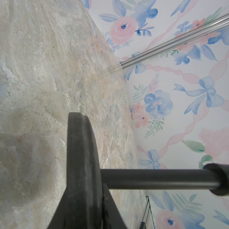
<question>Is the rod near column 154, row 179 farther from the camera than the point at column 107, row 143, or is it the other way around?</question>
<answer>The point at column 107, row 143.</answer>
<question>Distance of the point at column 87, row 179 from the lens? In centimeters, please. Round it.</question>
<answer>Approx. 6 centimeters.</answer>
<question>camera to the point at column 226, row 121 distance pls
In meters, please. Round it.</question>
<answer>Approx. 0.68 meters.</answer>
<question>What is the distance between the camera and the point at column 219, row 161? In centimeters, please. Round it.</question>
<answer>Approx. 66 centimeters.</answer>
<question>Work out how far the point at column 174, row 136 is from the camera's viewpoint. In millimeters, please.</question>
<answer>Approx. 723 millimeters.</answer>
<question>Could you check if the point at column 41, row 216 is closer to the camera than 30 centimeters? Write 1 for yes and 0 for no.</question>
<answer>1</answer>
